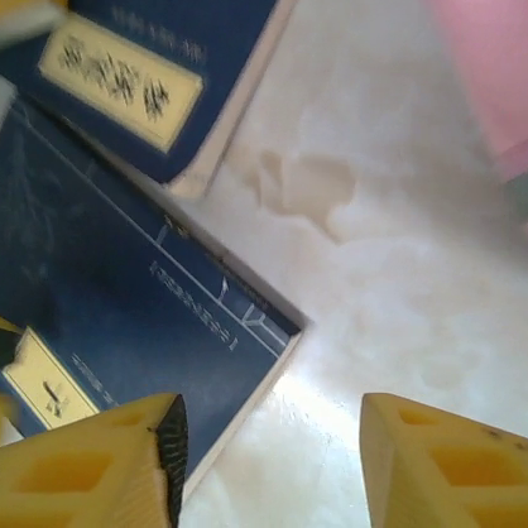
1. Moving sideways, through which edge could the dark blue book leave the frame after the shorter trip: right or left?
left
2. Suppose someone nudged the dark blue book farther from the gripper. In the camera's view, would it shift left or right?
left
